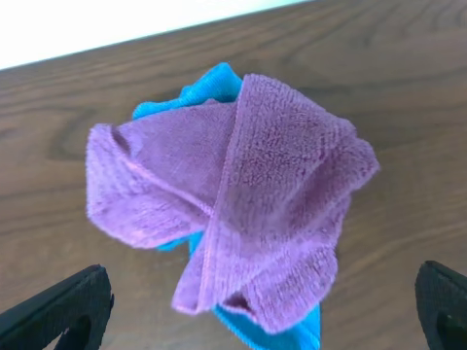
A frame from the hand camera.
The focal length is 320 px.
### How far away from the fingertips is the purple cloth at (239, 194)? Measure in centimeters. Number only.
8.4

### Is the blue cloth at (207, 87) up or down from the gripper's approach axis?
up

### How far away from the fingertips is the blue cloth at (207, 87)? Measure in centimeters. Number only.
15.3

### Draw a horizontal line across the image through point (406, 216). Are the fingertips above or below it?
below

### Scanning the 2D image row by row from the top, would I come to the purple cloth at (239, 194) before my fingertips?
yes

